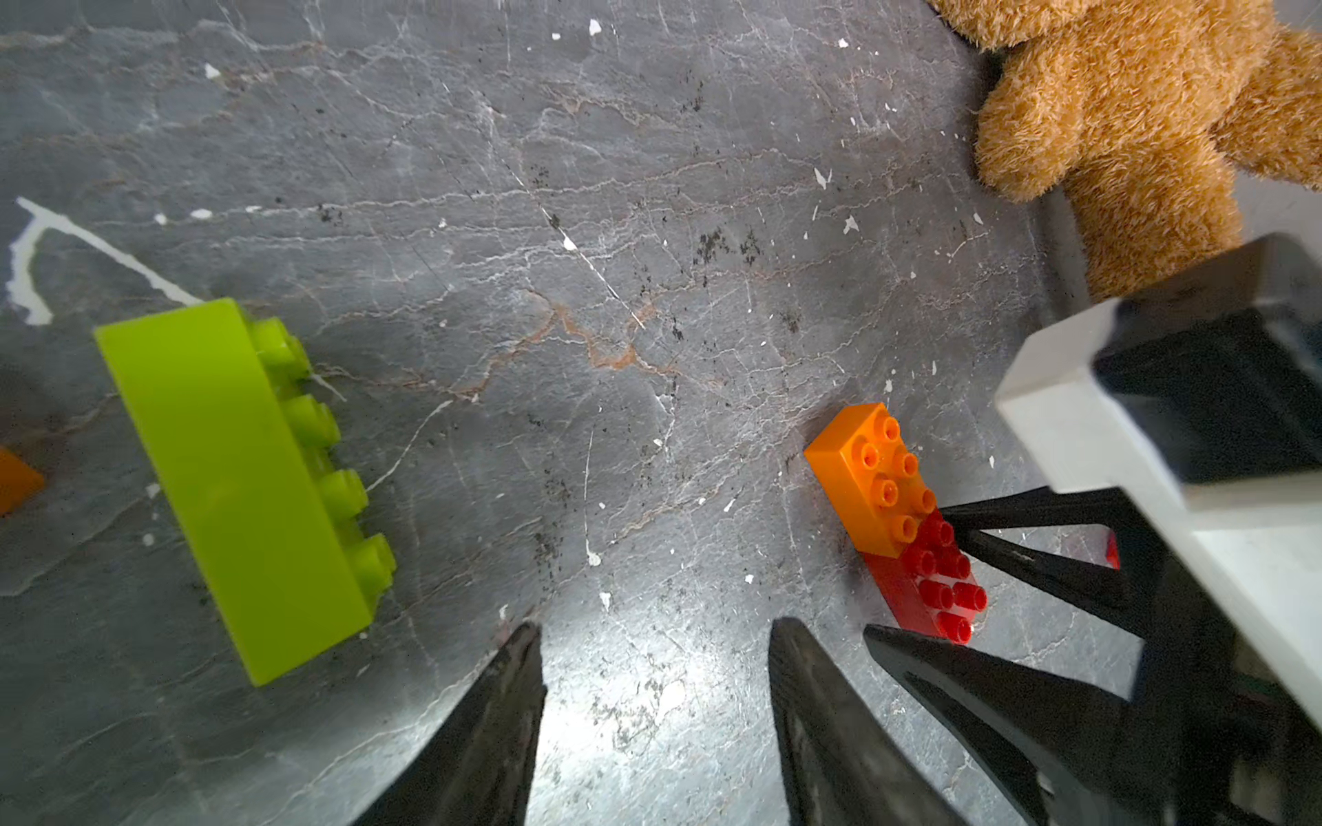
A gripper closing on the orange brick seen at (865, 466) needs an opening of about 3.8 centimetres.
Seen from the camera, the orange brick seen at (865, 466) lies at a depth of 17.3 centimetres.
